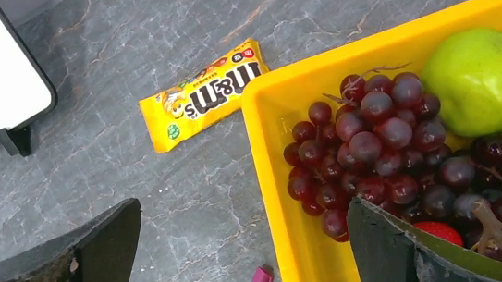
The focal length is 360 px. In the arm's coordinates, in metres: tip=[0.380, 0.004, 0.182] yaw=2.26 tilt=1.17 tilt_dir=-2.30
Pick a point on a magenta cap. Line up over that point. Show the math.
Magenta cap: at (263, 278)
Spot straight below the gripper: (308, 232)
Offset right in the image ≈ -0.040 m
Offset up in the image ≈ -0.036 m
Image right, in the arm's axes = (cos(yaw), sin(yaw)) = (cos(2.26), sin(2.26)) = (-0.636, 0.772)
Image up, in the arm's axes = (-sin(yaw), cos(yaw)) = (-0.772, -0.636)
Move = offset right × image right + offset up × image up = -0.040 × (-0.636, 0.772) + (-0.036) × (-0.772, -0.636) = (0.053, -0.008) m
Goal = tip + move = (0.380, 0.004) + (0.053, -0.008) = (0.433, -0.004) m
Distance to move = √(0.053² + (-0.008)²) = 0.054 m
Lined up before the move (within 0.02 m)? 0.054 ≥ 0.02, so no
